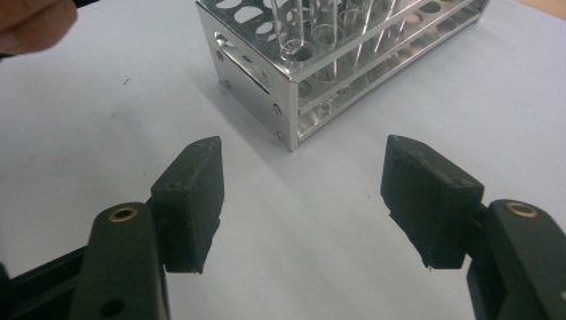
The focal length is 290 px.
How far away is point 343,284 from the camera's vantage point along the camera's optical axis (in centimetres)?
16.7

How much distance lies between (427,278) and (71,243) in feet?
0.729

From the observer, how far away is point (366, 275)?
169 millimetres

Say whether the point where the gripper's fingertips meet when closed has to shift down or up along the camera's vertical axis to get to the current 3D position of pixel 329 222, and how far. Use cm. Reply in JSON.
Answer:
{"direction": "down", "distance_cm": 3.4}

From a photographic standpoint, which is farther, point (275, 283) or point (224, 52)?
point (224, 52)

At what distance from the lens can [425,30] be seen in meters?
0.226

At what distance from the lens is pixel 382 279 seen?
16.8 centimetres

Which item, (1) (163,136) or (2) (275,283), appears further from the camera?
(1) (163,136)

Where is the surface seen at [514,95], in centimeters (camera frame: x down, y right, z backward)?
(-5.3, 19.1, -23.7)

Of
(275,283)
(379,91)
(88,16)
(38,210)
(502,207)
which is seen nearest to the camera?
(502,207)

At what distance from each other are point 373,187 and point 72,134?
9.38 inches

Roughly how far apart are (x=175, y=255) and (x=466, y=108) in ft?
0.800

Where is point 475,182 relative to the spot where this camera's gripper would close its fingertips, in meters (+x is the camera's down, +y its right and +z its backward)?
(-0.001, 0.040, 0.039)

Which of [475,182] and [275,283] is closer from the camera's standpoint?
[475,182]

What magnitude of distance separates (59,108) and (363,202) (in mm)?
263

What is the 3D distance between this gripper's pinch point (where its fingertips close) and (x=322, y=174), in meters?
0.096

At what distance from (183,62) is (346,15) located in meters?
0.164

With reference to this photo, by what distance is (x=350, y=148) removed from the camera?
216 mm

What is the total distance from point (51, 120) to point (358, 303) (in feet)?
0.900

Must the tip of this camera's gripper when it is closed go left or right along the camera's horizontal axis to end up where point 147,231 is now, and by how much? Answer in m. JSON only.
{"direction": "left", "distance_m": 0.039}

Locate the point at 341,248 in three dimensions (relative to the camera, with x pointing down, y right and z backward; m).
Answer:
(0.055, 0.036, -0.178)

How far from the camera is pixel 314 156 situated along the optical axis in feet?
0.703

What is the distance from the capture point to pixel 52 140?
0.756 ft

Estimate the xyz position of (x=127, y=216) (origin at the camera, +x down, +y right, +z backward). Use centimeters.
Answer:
(1.4, -3.7, -6.9)

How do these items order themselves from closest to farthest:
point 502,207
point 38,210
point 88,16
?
point 502,207 < point 38,210 < point 88,16

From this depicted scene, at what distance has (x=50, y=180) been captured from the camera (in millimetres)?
212

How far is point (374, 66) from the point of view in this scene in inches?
8.21
